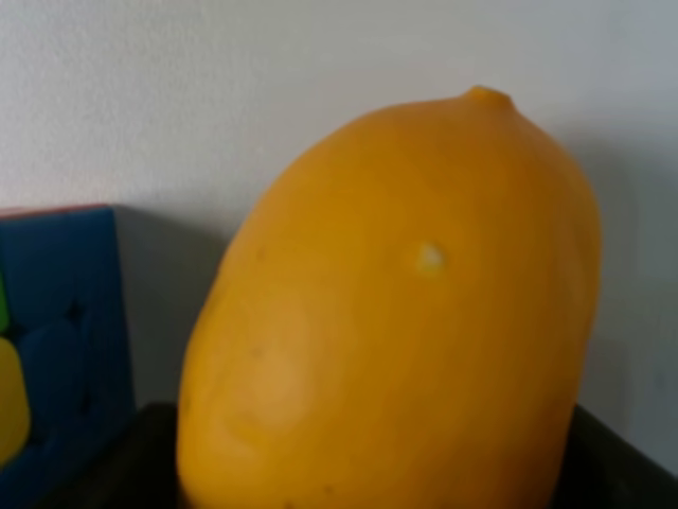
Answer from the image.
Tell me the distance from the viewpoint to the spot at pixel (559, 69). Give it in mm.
~139mm
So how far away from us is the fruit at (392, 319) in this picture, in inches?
~3.0in
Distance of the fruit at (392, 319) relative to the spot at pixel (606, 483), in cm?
~4.2cm
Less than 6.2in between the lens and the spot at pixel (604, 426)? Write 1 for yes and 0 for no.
1
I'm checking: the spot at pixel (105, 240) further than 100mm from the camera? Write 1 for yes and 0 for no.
1
